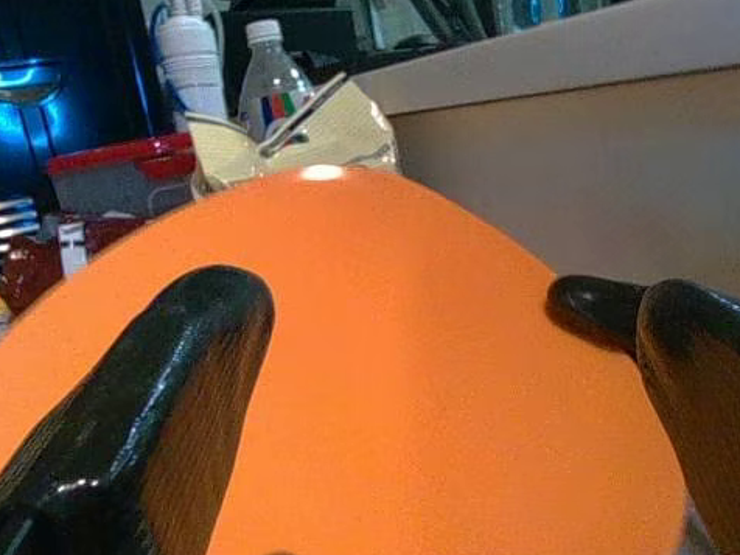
The surface at (69, 237) has a depth from the camera of 488 mm.
In camera coordinates, the surface at (146, 426) has a depth of 65 mm.
Weighing the surface at (358, 142) against the surface at (353, 274) for camera distance, the nearer is the surface at (353, 274).
The distance between the lens and the surface at (314, 230) is 281 mm.
Between the surface at (146, 426) and the surface at (69, 237), the distance is 471 mm.
The distance of the surface at (353, 274) from the surface at (52, 137) is about 452 mm.
